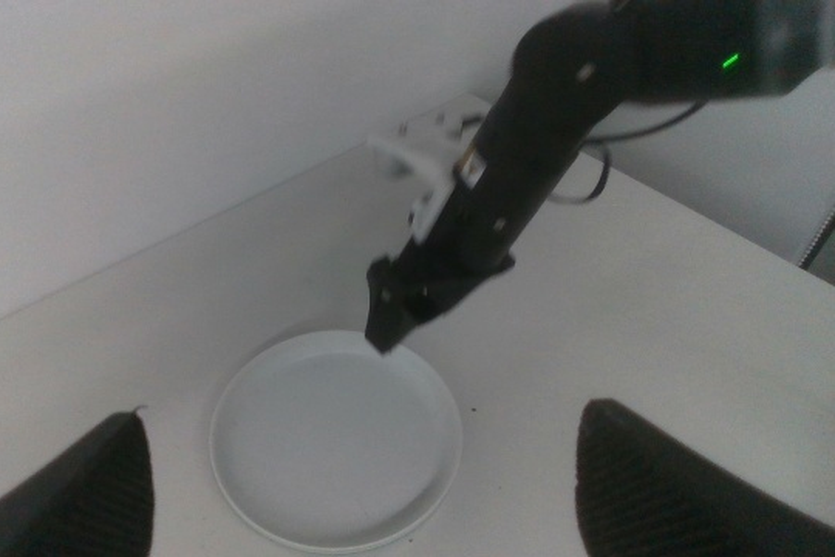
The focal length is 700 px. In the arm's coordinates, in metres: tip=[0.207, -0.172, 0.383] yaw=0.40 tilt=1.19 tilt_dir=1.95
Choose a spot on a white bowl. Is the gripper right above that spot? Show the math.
White bowl: at (333, 441)
Where the gripper would land: below the picture
Gap right in the picture ≈ -0.003 m
Gap up in the picture ≈ 0.242 m
Picture right, in the arm's axes = (cos(yaw), sin(yaw)) = (cos(0.40), sin(0.40)) = (0.921, 0.389)
Picture up, in the arm's axes = (-sin(yaw), cos(yaw)) = (-0.389, 0.921)
Move = gap right × picture right + gap up × picture up = -0.003 × (0.921, 0.389) + 0.242 × (-0.389, 0.921) = (-0.097, 0.222) m
New position = tip + move = (0.207, -0.172) + (-0.097, 0.222) = (0.110, 0.050) m
Distance to move = √((-0.097)² + 0.222²) = 0.242 m
Lined up (within 0.02 m)? 0.242 ≥ 0.02, so no
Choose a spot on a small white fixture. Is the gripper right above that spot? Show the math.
Small white fixture: at (426, 155)
Where the gripper would land: below the picture
Gap right in the picture ≈ 0.057 m
Gap up in the picture ≈ 0.301 m
Picture right, in the arm's axes = (cos(yaw), sin(yaw)) = (cos(0.40), sin(0.40)) = (0.921, 0.389)
Picture up, in the arm's axes = (-sin(yaw), cos(yaw)) = (-0.389, 0.921)
Move = gap right × picture right + gap up × picture up = 0.057 × (0.921, 0.389) + 0.301 × (-0.389, 0.921) = (-0.065, 0.299) m
New position = tip + move = (0.207, -0.172) + (-0.065, 0.299) = (0.142, 0.127) m
Distance to move = √((-0.065)² + 0.299²) = 0.306 m
Lined up (within 0.02 m)? 0.306 ≥ 0.02, so no
